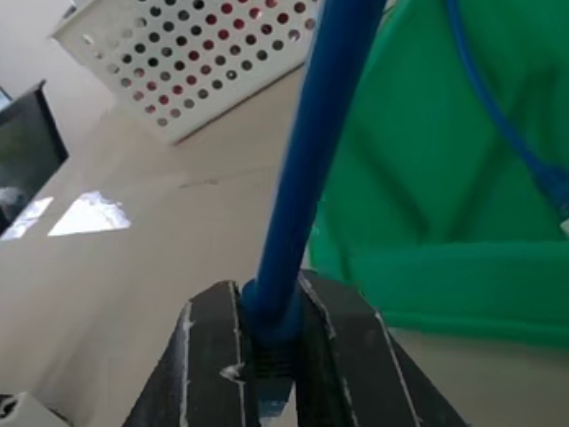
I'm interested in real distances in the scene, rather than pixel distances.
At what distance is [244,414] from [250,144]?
37.9 cm

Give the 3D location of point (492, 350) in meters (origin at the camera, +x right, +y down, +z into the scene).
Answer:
(0.065, 0.043, 0.210)

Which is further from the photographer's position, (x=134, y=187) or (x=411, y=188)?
(x=134, y=187)

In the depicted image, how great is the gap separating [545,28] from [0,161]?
0.967 meters

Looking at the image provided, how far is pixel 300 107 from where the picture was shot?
2.67 inches

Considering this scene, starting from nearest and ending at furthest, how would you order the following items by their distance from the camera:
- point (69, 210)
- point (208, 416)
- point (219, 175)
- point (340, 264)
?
point (208, 416)
point (340, 264)
point (219, 175)
point (69, 210)

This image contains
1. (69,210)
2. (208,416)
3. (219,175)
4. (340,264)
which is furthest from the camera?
(69,210)

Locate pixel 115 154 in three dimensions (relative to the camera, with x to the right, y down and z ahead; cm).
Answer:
(-16.9, -5.9, 63.0)

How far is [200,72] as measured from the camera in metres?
0.487

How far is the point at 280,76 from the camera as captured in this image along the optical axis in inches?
19.07

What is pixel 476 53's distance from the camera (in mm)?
272

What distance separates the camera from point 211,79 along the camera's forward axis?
490mm

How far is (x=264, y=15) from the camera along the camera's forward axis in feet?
1.494

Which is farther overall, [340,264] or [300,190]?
[340,264]

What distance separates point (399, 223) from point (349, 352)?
0.539 feet

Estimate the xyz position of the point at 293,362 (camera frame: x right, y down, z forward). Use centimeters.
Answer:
(0.1, 2.1, 8.9)

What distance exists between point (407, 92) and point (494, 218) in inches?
2.20

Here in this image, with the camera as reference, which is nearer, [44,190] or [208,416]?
[208,416]

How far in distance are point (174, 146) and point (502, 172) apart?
0.330 metres

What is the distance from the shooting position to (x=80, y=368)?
0.357 metres

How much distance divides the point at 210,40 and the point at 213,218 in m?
0.151

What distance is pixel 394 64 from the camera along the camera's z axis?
244 mm

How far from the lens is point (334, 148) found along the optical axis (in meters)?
0.070
